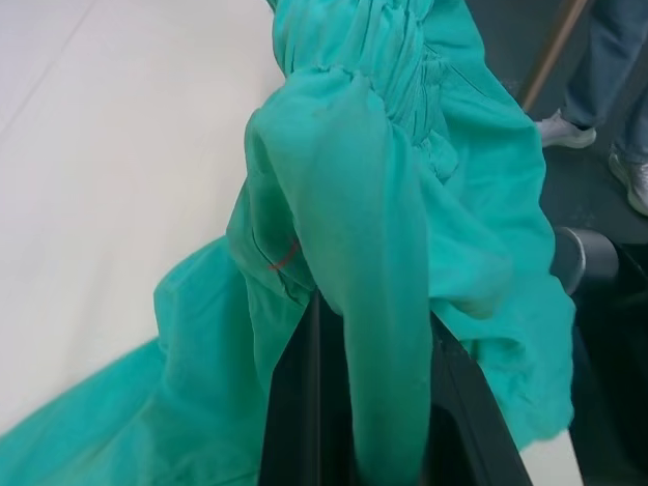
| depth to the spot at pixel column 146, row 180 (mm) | 280 |
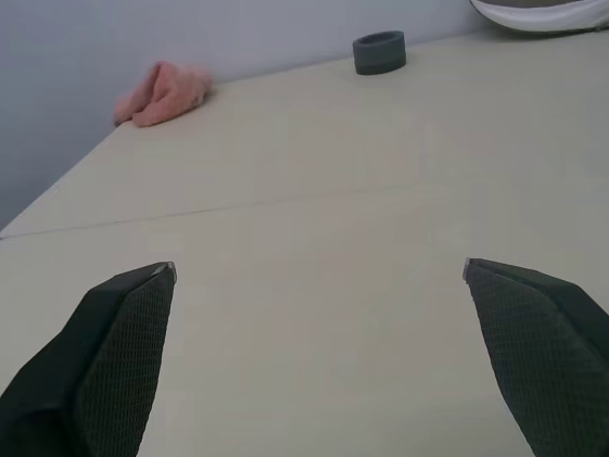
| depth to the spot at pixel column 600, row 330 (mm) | 66 |
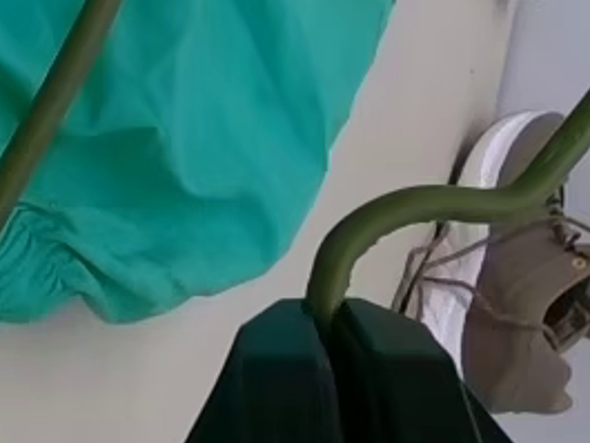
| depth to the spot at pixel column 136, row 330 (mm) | 282 |
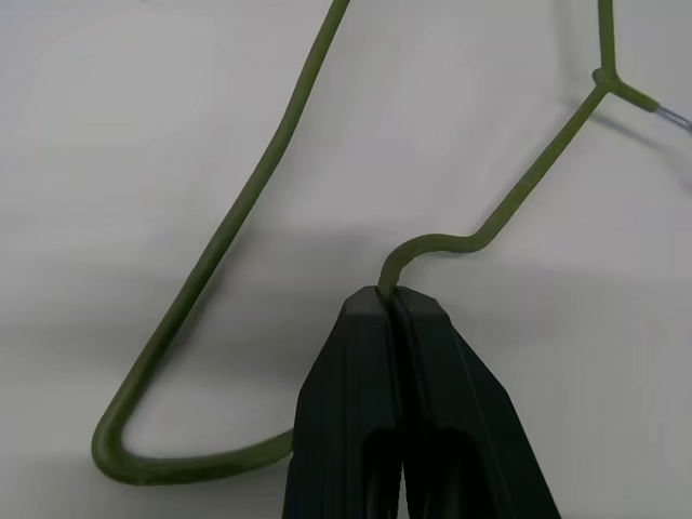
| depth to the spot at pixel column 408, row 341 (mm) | 73 |
